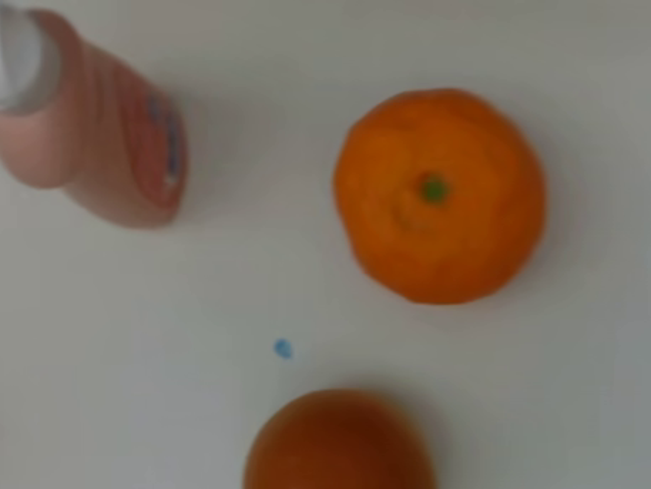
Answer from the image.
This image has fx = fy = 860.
required jaw opening for the orange located at [440, 188] - 0.071m.
the orange located at [440, 188] to the pink bottle located at [73, 121] straight line - 0.111m.
